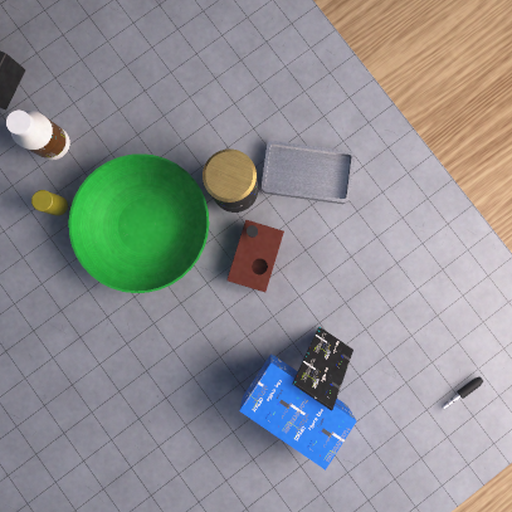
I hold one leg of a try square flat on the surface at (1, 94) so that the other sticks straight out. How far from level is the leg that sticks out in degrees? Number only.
0

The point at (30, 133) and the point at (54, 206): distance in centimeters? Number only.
10.1

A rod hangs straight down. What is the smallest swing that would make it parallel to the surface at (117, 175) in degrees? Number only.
42

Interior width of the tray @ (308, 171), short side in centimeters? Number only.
6.3

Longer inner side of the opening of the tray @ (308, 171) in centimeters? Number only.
11.5

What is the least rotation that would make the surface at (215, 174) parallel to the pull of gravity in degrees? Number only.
90

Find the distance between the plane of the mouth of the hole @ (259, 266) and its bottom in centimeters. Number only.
1.4

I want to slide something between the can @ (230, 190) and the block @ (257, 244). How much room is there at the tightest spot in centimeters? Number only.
1.5

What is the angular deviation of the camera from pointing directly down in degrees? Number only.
3

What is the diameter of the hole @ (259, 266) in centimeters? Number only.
2.2

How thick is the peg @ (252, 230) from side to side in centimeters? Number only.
1.5

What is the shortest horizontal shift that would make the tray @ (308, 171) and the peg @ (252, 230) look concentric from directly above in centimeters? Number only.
11.5

